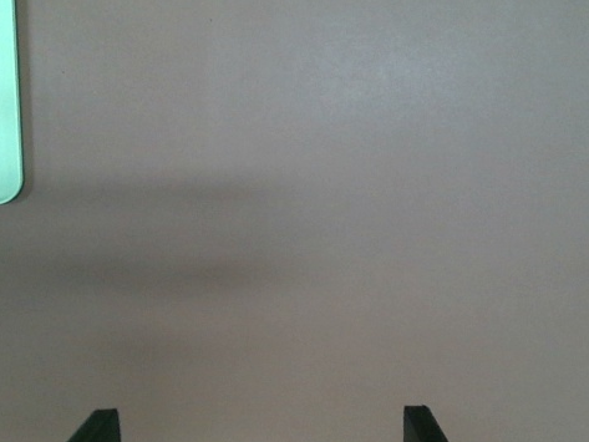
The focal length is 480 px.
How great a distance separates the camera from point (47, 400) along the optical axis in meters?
0.642

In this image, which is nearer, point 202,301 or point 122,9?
point 122,9

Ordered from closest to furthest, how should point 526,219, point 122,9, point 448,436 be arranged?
point 122,9
point 526,219
point 448,436

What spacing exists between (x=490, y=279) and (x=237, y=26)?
42.8cm

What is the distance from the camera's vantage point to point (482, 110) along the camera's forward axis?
22.03 inches

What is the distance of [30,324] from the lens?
2.034 feet

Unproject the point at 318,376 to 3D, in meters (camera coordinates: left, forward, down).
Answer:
(-0.031, 0.630, 0.206)

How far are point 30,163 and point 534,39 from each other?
1.977 ft

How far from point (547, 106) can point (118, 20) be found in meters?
0.497

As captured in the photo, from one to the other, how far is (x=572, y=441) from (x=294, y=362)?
0.400m

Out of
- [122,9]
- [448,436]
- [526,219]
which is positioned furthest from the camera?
[448,436]

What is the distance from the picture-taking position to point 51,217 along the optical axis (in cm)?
59.1

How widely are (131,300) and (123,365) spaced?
0.093 meters

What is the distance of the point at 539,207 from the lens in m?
0.582

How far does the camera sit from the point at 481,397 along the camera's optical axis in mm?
634

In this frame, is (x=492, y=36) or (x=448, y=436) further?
(x=448, y=436)

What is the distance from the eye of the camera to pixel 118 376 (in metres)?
0.633

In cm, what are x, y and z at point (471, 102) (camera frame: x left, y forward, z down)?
(-20.3, 55.8, -13.6)

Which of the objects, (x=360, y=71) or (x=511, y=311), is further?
(x=511, y=311)

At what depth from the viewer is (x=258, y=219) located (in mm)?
589

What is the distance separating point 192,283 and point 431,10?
1.393 ft

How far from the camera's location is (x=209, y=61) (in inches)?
21.75

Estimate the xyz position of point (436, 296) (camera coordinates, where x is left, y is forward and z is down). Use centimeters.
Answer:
(-17.9, 60.6, 9.6)
